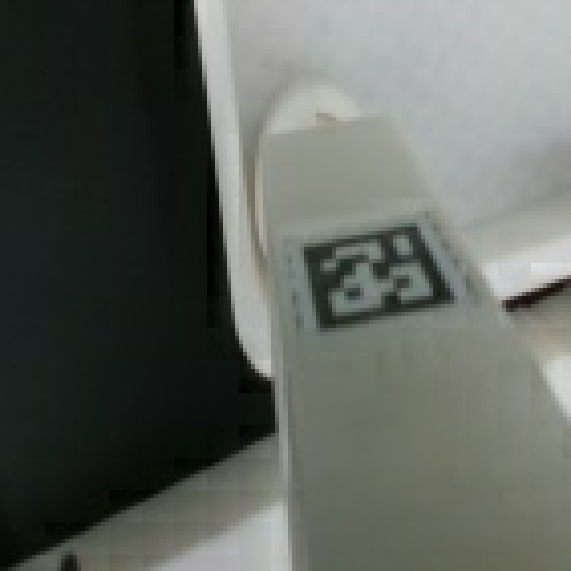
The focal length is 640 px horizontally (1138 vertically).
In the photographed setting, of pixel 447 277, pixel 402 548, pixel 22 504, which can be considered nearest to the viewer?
pixel 402 548

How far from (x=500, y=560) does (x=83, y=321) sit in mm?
159

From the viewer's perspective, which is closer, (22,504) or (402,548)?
(402,548)

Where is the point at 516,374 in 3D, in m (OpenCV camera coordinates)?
(0.029, 0.006, 0.079)

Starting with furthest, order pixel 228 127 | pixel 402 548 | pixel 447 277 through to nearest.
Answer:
pixel 228 127, pixel 447 277, pixel 402 548

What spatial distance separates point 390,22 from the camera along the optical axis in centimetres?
18.8

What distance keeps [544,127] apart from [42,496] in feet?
0.554

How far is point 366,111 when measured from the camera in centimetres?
19.1

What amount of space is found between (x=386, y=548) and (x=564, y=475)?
2.0cm

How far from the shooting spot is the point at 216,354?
20.1 cm

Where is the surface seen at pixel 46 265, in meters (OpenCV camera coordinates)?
(-0.071, -0.003, 0.195)

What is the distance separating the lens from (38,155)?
190 mm

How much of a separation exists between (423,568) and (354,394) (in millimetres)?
21

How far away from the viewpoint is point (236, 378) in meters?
0.203

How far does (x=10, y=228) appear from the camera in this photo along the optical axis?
0.631ft

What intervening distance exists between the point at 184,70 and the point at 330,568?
14.0 centimetres

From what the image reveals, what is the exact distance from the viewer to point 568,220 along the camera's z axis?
0.644 feet

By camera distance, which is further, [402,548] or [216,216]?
[216,216]

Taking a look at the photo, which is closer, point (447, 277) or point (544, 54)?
point (447, 277)

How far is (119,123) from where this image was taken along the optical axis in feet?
0.623

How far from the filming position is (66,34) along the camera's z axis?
0.186 m

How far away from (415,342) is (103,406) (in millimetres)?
138

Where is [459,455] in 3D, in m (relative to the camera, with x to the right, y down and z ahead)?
(0.020, 0.011, 0.071)
